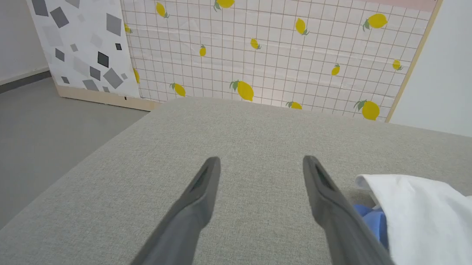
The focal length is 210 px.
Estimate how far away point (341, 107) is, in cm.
100.1
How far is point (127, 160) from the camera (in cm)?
32.0
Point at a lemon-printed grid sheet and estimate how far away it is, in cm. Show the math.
Location: (308, 55)
Edge pixels: (132, 60), (412, 60)
Apparent size = 412 - 132 = 280 px
Actual size ≈ 126.7 cm
Depth = focal length · actual size / apparent size = 210 · 126.7 / 280 = 95.0 cm
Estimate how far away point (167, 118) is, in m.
0.440
